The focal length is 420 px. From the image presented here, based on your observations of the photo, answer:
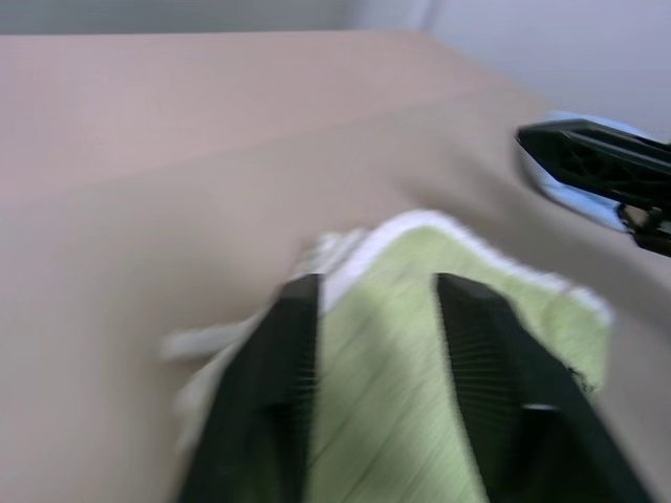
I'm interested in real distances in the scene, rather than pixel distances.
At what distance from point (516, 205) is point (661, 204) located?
15.0 cm

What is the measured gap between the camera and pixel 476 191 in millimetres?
329

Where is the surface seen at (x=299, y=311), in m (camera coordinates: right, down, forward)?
(-0.007, 0.011, 0.078)

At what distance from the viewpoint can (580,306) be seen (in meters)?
0.24

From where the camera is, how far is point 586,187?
0.19m

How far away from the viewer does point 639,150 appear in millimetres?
174

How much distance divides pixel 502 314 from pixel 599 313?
8.23 inches

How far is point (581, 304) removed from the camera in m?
0.24

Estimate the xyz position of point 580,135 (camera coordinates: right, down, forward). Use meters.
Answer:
(0.107, -0.051, 0.179)

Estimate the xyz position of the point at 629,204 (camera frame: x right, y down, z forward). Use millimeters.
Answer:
(134, -22, 186)

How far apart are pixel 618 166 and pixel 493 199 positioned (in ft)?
0.49

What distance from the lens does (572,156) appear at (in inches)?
7.22

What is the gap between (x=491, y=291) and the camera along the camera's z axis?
0.09m

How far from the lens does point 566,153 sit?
184 millimetres

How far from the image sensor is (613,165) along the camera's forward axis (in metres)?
0.18
